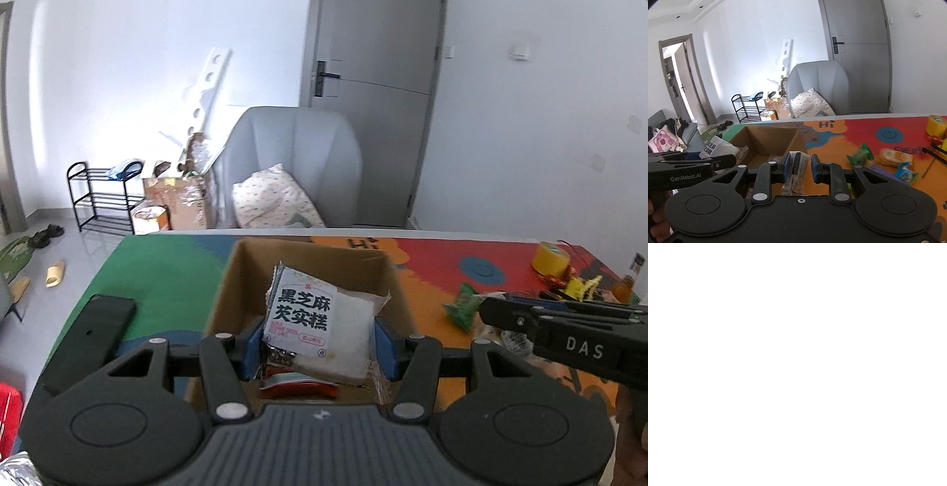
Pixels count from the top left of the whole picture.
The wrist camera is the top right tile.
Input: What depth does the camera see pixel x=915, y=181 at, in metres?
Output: Somewhere near 0.211 metres.
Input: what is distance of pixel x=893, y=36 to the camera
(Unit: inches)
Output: Depth: 46.4 inches.
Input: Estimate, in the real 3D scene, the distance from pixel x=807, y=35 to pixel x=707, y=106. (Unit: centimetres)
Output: Straight line: 231.5 centimetres.
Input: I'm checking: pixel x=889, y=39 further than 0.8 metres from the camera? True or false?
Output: True.
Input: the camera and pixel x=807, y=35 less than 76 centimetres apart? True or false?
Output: False.
